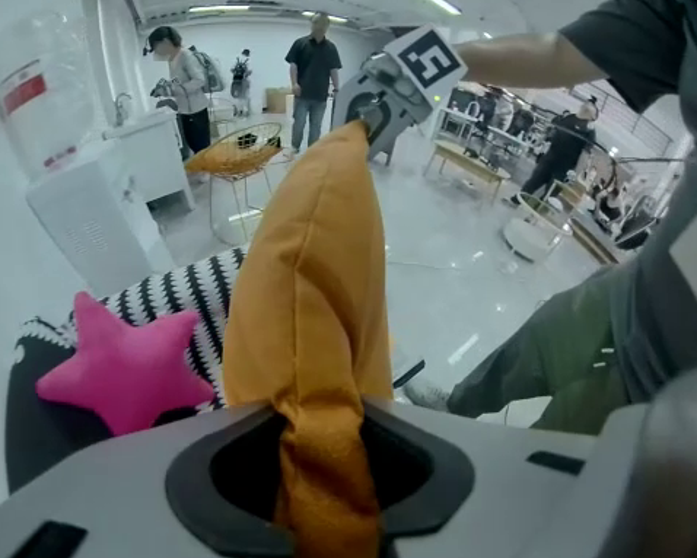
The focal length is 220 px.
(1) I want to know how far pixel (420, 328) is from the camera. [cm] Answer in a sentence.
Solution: Pixel (420, 328) has a depth from the camera of 116.6 cm.
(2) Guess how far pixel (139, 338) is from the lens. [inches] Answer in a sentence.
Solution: The range from the camera to pixel (139, 338) is 13.4 in.
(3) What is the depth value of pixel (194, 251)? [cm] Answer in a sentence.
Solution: The depth of pixel (194, 251) is 124.9 cm.
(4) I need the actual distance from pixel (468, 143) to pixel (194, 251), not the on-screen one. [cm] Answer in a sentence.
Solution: The direct distance between pixel (468, 143) and pixel (194, 251) works out to 572.8 cm.
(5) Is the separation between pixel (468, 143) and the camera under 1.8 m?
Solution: No.
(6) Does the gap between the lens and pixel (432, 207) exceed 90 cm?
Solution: Yes.
